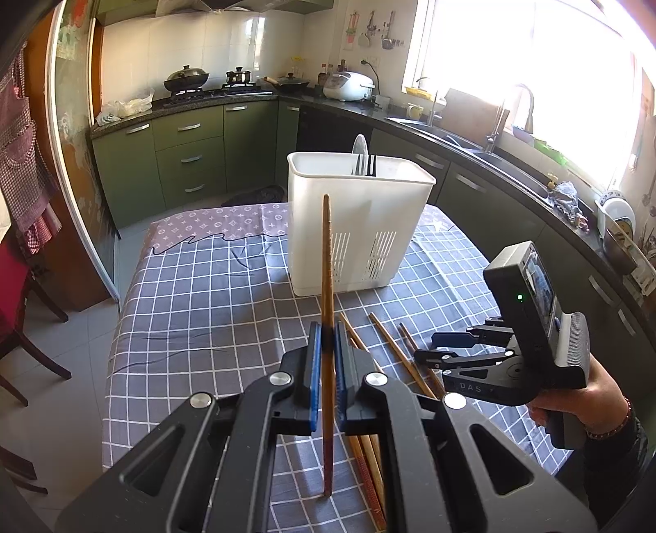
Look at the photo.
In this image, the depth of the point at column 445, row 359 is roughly 20.3 cm.
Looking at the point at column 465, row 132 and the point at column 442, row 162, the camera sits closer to the point at column 442, row 162.
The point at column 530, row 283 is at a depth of 12.6 cm.
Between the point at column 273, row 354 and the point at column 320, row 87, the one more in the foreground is the point at column 273, row 354.
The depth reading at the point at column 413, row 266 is 37.2 cm.
